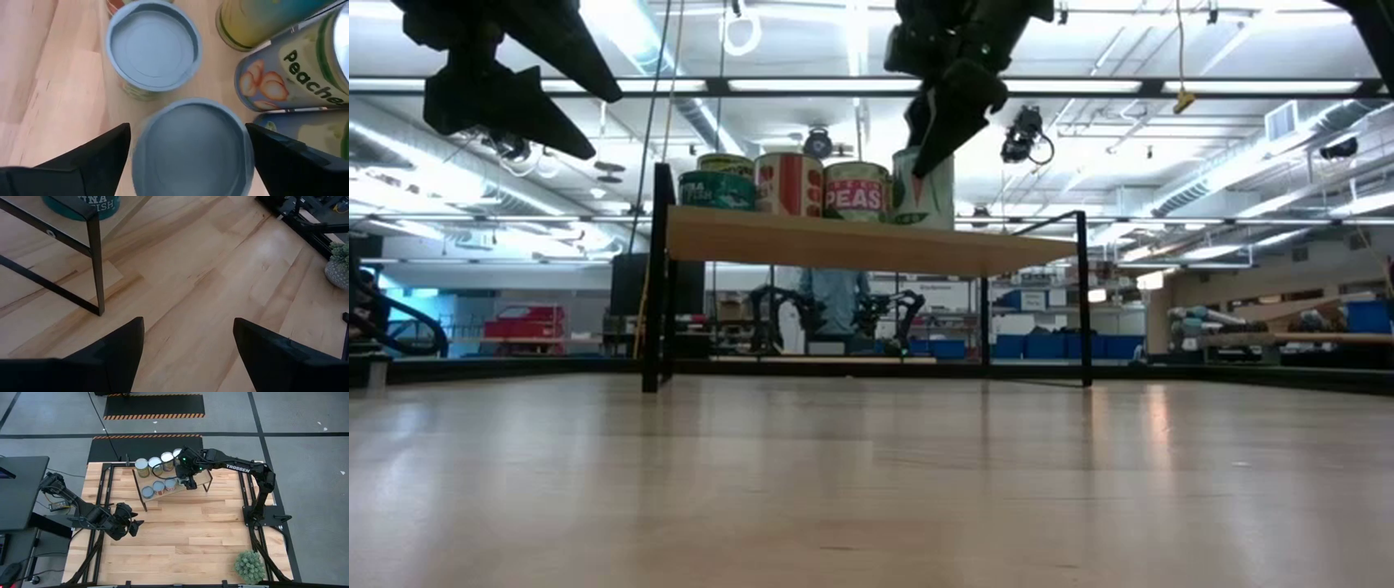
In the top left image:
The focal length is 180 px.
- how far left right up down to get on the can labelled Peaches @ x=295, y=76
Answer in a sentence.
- Jog 0.079 m right and 0.026 m up.
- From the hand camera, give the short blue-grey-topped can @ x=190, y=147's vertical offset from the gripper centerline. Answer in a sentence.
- You need 0.005 m down.
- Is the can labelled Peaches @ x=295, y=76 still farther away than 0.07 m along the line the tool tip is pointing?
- No.
